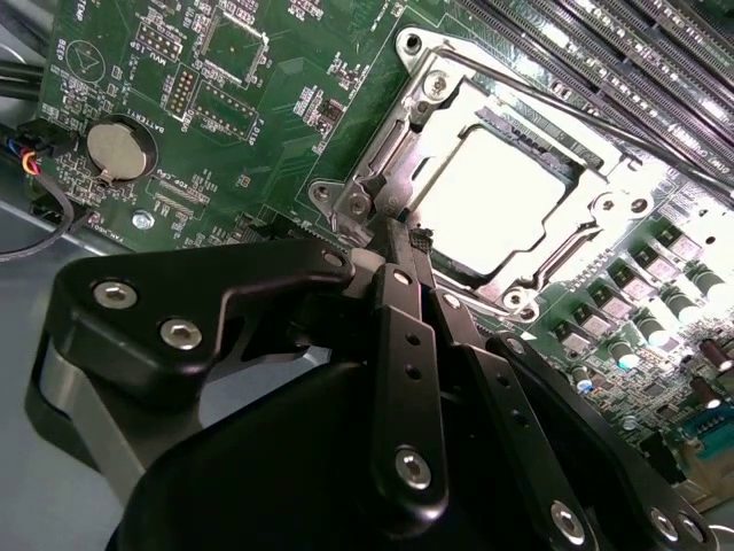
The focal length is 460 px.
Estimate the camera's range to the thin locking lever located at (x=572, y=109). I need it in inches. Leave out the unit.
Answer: 5.5
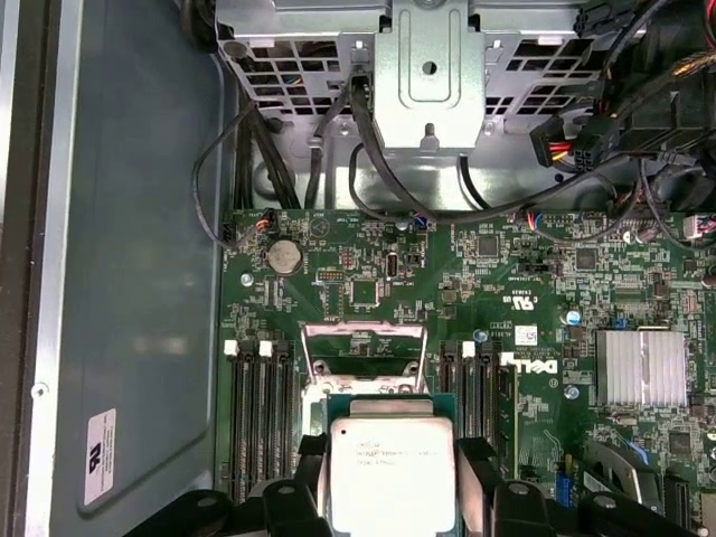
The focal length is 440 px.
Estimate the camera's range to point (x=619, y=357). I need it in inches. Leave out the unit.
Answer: 9.7
